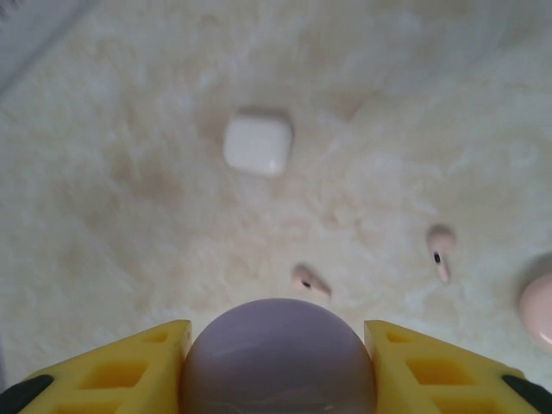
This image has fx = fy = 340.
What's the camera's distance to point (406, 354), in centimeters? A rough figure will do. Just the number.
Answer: 7
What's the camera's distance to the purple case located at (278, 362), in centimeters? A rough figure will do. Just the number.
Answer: 7
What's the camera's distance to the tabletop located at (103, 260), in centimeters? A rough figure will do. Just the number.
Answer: 39
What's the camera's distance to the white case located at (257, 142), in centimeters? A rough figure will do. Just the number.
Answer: 27
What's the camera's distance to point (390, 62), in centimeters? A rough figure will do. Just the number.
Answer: 24
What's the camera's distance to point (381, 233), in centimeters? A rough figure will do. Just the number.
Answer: 25
